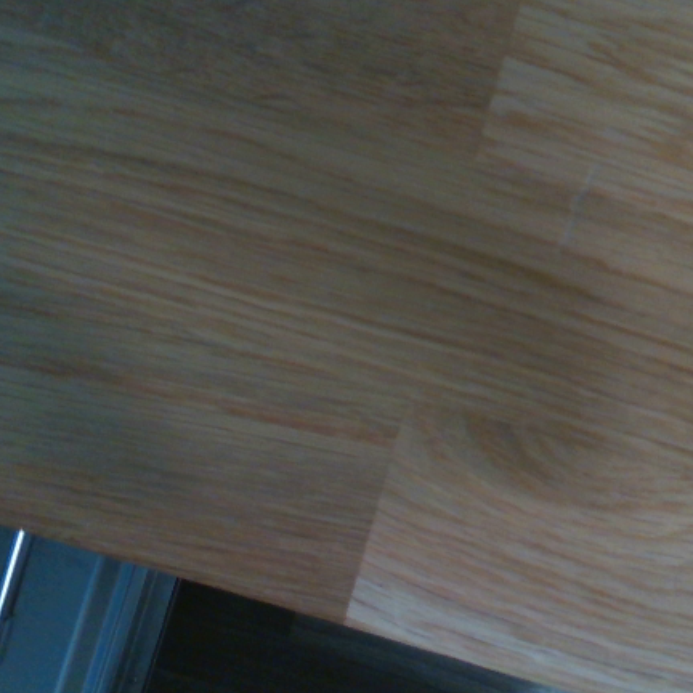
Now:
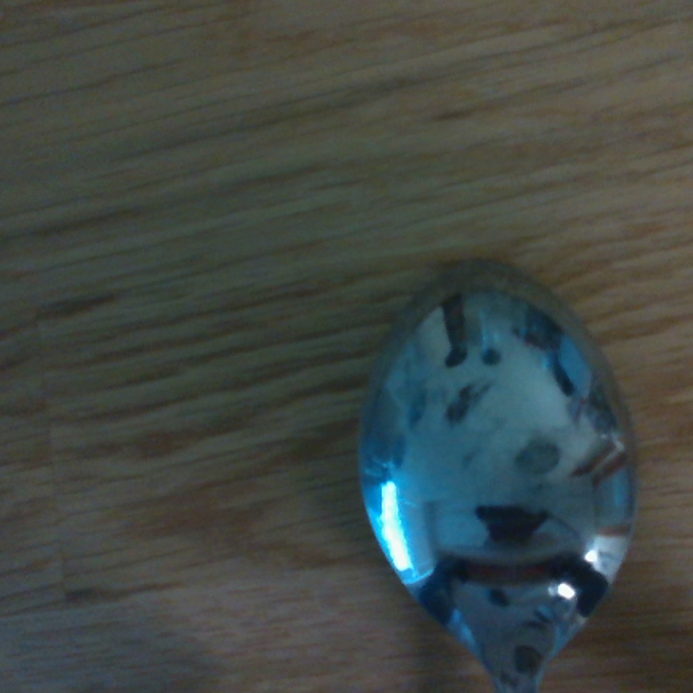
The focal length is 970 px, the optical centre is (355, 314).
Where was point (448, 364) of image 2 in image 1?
out of view
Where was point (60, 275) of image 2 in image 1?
out of view
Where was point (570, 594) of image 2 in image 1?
out of view
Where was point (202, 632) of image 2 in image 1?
out of view
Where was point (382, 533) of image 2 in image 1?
out of view
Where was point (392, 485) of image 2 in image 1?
out of view
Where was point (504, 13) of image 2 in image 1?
out of view
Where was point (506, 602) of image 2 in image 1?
out of view
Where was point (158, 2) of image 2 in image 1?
out of view
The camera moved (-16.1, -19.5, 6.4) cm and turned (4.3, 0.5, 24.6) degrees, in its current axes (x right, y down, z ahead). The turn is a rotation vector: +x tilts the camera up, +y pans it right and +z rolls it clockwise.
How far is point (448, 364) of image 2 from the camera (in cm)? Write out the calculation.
Same point in image 1: out of view, so can't triangulate
Depth by eye ~ 14.2 cm
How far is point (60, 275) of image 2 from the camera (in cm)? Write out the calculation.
Same point in image 1: out of view, so can't triangulate
Depth by eye ~ 16.5 cm
